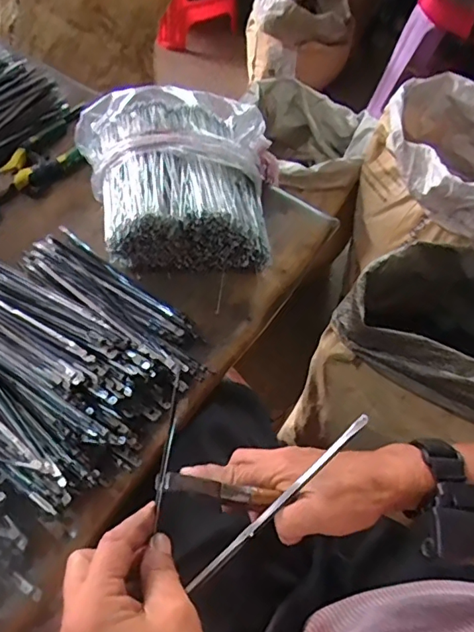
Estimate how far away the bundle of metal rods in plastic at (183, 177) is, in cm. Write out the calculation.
Edges: (75, 144), (269, 144)
True size ~ 21.8 cm
Apparent size = 269 - 75 = 194 px
Focal length ~ 500 px
Distance from the camera = focal length * true size / apparent size = 500 * 21.8 / 194 = 56.2 cm
